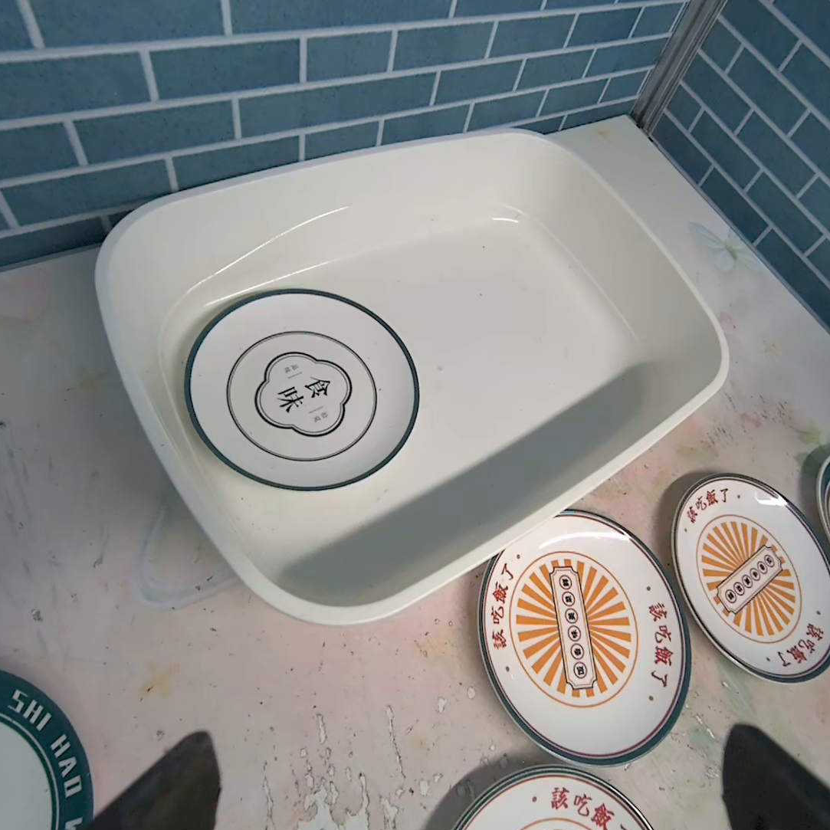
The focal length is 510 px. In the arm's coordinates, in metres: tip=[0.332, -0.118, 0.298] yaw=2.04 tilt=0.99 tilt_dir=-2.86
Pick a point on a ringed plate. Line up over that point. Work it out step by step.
Ringed plate: at (551, 821)
Spot straight below the gripper: (344, 759)
Error right in the image ≈ 0.143 m
Error up in the image ≈ -0.037 m
Image right, in the arm's axes = (cos(yaw), sin(yaw)) = (cos(2.04), sin(2.04)) = (-0.452, 0.892)
Image up, in the arm's axes = (-sin(yaw), cos(yaw)) = (-0.892, -0.452)
Move = error right * image right + error up * image up = 0.143 * (-0.452, 0.892) + (-0.037) * (-0.892, -0.452) = (-0.032, 0.144) m
New position = tip + move = (0.332, -0.118) + (-0.032, 0.144) = (0.300, 0.026) m
Distance to move = sqrt((-0.032)^2 + 0.144^2) = 0.148 m
Lined up to begin with (within 0.02 m)? 0.148 >= 0.02, so no
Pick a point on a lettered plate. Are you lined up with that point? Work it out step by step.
Lettered plate: at (587, 657)
Spot straight below the gripper: (344, 759)
Error right in the image ≈ 0.181 m
Error up in the image ≈ 0.063 m
Image right, in the arm's axes = (cos(yaw), sin(yaw)) = (cos(2.04), sin(2.04)) = (-0.452, 0.892)
Image up, in the arm's axes = (-sin(yaw), cos(yaw)) = (-0.892, -0.452)
Move = error right * image right + error up * image up = 0.181 * (-0.452, 0.892) + 0.063 * (-0.892, -0.452) = (-0.138, 0.133) m
New position = tip + move = (0.332, -0.118) + (-0.138, 0.133) = (0.194, 0.015) m
Distance to move = sqrt((-0.138)^2 + 0.133^2) = 0.192 m
Lined up (within 0.02 m)? 0.192 >= 0.02, so no
